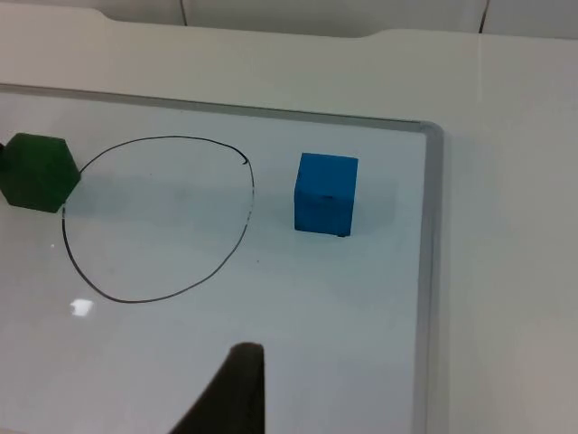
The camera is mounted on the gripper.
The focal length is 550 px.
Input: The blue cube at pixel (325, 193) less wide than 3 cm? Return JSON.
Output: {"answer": false}
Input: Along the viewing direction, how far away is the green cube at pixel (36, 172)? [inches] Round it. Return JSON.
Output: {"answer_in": 19}
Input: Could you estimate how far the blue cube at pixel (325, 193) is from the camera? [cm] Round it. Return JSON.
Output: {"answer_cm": 44}
